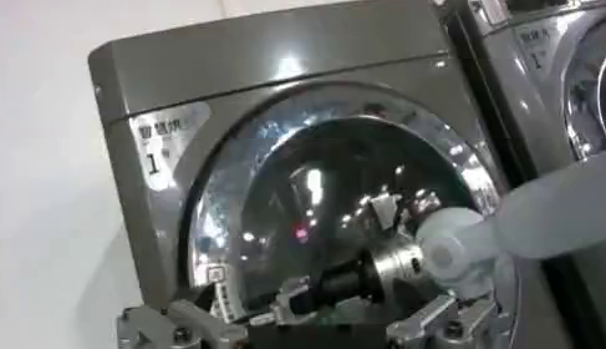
- point (x=50, y=239) behind point (x=493, y=33) (depth): 13.3 inches
- far object point (x=599, y=287) vs point (x=86, y=218): point (x=86, y=218)
- depth order point (x=85, y=36) vs point (x=517, y=6) - farther: point (x=85, y=36)
